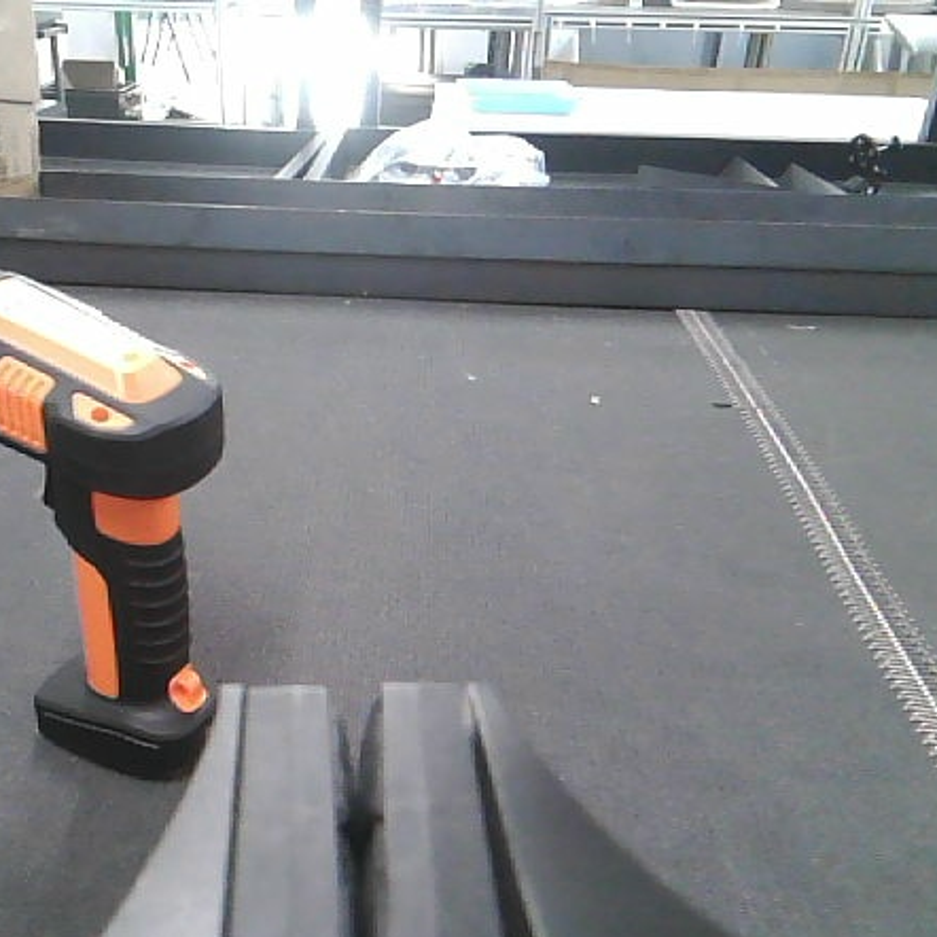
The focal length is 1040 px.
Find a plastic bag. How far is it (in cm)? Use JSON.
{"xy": [427, 153], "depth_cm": 161.6}
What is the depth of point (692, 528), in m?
0.597
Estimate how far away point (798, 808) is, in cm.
40.9
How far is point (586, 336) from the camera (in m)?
0.871
